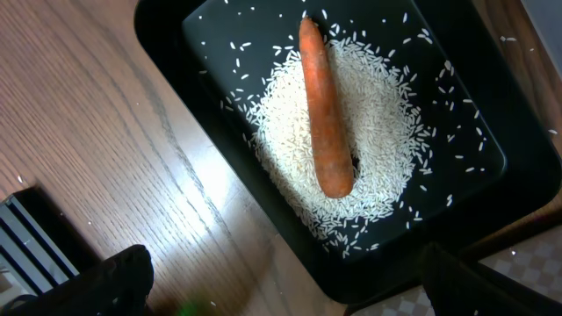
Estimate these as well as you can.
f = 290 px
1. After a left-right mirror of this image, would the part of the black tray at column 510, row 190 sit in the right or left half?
left
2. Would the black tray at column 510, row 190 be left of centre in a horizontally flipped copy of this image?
yes
